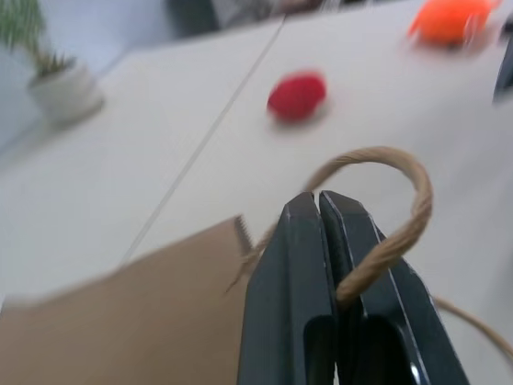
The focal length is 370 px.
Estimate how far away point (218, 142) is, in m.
0.446
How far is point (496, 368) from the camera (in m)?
0.184
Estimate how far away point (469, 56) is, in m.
0.429
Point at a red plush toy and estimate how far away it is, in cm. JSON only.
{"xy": [301, 92], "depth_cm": 40.7}
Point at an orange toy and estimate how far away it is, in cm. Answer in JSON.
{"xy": [456, 13], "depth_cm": 43.4}
